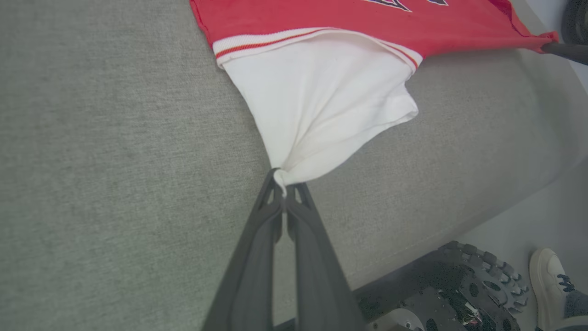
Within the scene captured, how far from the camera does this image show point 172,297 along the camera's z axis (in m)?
0.12

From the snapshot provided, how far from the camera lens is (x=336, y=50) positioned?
17.3 cm

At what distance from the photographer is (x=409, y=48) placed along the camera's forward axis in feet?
0.65

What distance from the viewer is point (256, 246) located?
0.07 m

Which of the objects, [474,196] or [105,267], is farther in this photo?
[474,196]

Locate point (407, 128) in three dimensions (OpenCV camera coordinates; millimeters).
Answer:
(102, -24, 205)

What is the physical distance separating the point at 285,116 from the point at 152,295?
0.13m

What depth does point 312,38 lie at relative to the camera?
0.570 feet

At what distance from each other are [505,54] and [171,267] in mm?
431

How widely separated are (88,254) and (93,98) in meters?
0.09

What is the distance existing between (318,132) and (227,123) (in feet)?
0.21

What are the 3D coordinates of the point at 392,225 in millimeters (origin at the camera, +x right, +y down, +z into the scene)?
(81, 59, 186)

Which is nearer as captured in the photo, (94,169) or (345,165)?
(94,169)

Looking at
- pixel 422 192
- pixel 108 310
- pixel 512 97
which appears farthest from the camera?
pixel 512 97

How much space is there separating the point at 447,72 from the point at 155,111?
10.94 inches

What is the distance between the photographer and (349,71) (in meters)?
0.17

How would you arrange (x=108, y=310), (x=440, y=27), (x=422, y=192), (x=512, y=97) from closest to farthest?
(x=108, y=310), (x=422, y=192), (x=440, y=27), (x=512, y=97)

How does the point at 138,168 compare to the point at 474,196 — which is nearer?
the point at 138,168

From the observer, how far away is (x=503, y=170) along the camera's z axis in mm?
239

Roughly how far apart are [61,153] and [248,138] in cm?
10.9

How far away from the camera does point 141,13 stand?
158 mm

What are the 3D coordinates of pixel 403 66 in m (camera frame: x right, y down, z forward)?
(0.090, -0.074, 0.186)

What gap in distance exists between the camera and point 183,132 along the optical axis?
0.15 m
